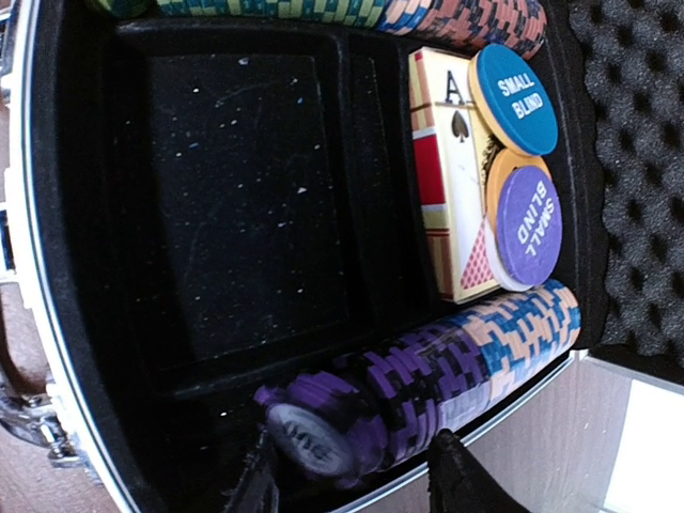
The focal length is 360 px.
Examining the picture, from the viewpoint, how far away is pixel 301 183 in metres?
0.11

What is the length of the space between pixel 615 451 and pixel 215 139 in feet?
1.97

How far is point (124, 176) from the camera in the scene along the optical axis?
86 millimetres

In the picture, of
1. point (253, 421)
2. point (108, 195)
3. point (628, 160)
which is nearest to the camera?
point (108, 195)

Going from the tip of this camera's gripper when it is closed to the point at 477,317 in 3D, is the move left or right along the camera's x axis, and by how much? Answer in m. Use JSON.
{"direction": "right", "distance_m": 0.044}

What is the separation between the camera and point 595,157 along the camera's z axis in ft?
0.48

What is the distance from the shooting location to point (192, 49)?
89mm

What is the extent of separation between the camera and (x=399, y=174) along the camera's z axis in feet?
0.41

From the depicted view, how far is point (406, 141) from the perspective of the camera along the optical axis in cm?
12.2

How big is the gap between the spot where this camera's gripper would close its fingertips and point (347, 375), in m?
0.02

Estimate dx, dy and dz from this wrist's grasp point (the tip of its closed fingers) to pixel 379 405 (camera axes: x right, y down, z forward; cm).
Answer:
(0.7, -1.4, 0.0)

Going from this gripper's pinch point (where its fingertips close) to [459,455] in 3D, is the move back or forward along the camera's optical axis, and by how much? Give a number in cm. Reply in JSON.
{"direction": "back", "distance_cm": 1.8}

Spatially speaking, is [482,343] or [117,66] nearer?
[117,66]

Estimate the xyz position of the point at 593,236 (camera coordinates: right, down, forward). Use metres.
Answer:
(0.121, -0.008, 0.150)

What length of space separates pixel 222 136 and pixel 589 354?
19.5 centimetres

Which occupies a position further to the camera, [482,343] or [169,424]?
[482,343]

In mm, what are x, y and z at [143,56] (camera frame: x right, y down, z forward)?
(-58, -57, 82)

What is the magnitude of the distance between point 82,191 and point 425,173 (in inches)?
4.10

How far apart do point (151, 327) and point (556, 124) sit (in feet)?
0.55

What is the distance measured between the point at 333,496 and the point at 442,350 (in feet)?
0.19

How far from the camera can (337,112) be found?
0.356 ft

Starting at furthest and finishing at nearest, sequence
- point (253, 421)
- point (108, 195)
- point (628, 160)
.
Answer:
point (628, 160)
point (253, 421)
point (108, 195)

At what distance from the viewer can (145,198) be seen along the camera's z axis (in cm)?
9.0

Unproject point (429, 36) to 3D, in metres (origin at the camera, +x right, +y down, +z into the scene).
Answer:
(0.030, -0.079, 0.114)

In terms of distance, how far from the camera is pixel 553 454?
24.0cm

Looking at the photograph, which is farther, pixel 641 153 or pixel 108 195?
pixel 641 153

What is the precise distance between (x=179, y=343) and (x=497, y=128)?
12.6cm
